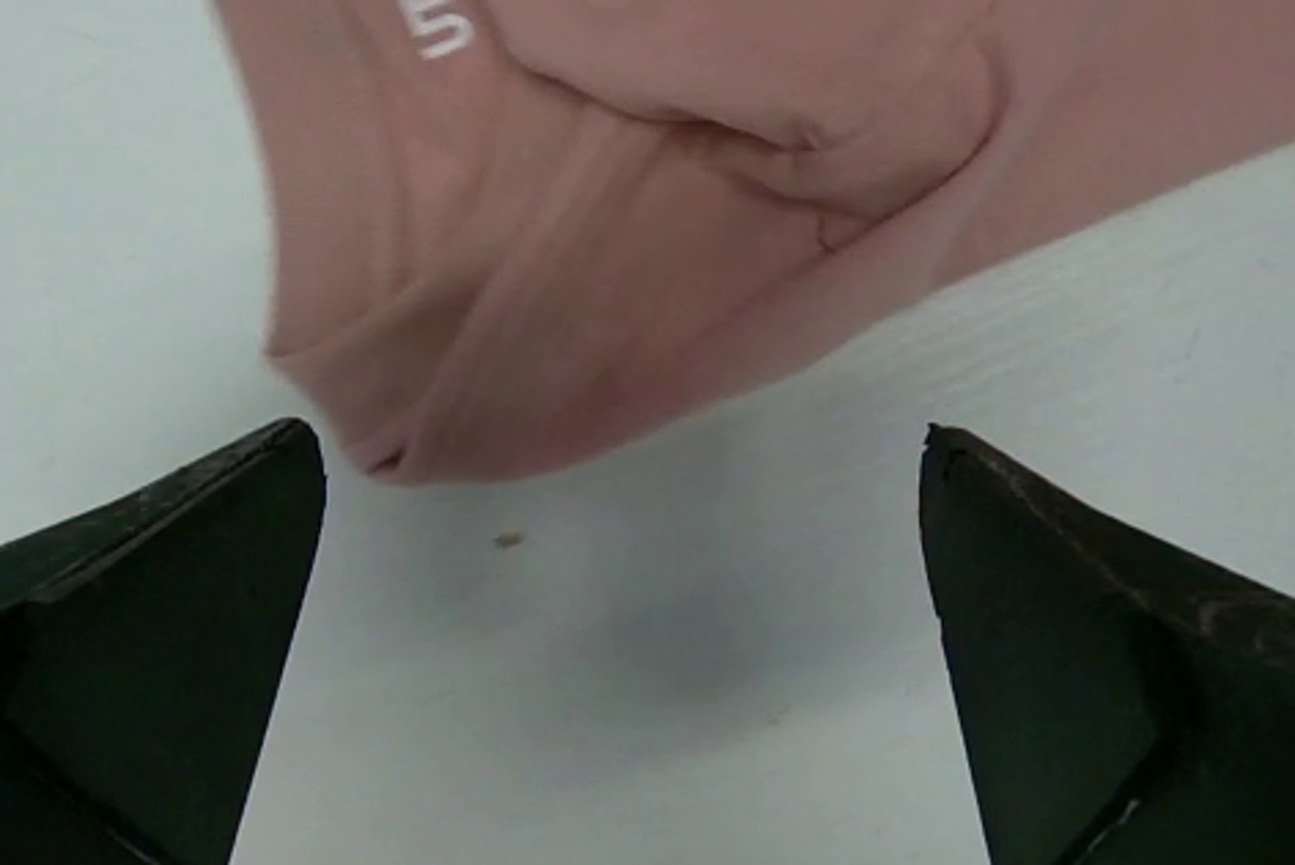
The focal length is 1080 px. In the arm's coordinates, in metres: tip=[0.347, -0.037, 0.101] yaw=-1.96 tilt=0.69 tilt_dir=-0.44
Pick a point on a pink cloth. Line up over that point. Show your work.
Pink cloth: at (690, 9)
Going straight down, the gripper lands at: (617, 336)
Offset right in the picture ≈ 0.015 m
Offset up in the picture ≈ 0.064 m
Picture right, in the arm's axes = (cos(yaw), sin(yaw)) = (cos(-1.96), sin(-1.96)) = (-0.379, -0.925)
Picture up, in the arm's axes = (-sin(yaw), cos(yaw)) = (0.925, -0.379)
Move = offset right * picture right + offset up * picture up = 0.015 * (-0.379, -0.925) + 0.064 * (0.925, -0.379) = (0.054, -0.038) m
Target = tip + move = (0.347, -0.037) + (0.054, -0.038) = (0.401, -0.075) m
Length of the move = sqrt(0.054^2 + (-0.038)^2) = 0.066 m
Lined up before moving (within 0.02 m)? 0.066 >= 0.02, so no
